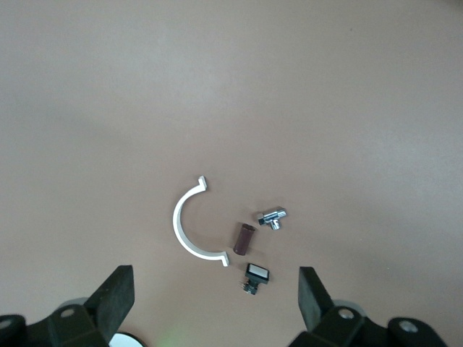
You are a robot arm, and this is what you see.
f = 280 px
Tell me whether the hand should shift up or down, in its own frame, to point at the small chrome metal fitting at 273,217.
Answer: down
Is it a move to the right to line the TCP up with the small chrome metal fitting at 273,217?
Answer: Yep.
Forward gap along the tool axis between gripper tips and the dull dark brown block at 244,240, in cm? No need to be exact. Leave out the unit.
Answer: 41
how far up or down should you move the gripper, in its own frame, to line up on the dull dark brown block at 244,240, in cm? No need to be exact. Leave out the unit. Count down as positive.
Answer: 11
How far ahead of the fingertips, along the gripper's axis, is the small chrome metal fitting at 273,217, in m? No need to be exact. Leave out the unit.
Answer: 0.41
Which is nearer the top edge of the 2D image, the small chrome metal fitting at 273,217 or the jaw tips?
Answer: The small chrome metal fitting at 273,217.
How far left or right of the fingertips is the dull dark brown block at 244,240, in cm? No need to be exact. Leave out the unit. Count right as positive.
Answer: 3
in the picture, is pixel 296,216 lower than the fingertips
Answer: Nope.
